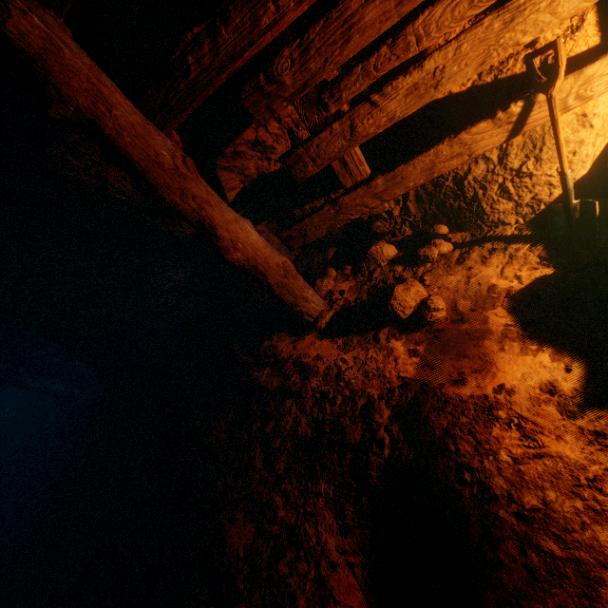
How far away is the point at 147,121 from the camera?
1979mm

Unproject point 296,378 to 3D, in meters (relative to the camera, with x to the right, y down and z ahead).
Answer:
(-0.07, 0.78, 3.18)

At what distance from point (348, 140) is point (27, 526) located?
662cm

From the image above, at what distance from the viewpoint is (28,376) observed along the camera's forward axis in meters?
5.17

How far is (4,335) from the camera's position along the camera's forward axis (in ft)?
16.5

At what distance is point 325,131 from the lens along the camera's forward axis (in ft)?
6.86

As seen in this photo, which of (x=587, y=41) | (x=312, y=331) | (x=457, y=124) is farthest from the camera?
(x=312, y=331)

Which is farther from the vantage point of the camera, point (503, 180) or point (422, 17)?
point (503, 180)

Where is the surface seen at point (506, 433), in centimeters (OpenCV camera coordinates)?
(119, 76, 179)

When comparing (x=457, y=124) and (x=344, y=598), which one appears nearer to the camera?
(x=344, y=598)

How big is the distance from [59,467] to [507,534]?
6.12 metres

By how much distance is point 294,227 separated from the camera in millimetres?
2699

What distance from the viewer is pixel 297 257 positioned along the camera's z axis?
4188mm

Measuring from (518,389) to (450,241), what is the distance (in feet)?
4.96

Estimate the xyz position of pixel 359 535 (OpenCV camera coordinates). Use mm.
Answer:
(390, 1621, 2131)

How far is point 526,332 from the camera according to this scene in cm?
205

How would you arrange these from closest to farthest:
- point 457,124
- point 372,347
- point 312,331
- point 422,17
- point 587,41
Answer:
point 422,17 < point 587,41 < point 457,124 < point 372,347 < point 312,331

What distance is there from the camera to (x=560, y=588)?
55.1 inches

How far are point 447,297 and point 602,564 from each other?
5.84 feet

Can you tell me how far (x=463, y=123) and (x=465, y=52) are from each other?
63 cm

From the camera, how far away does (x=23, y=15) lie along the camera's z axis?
148 centimetres

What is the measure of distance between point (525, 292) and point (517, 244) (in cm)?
47

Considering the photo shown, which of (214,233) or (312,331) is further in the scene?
(312,331)
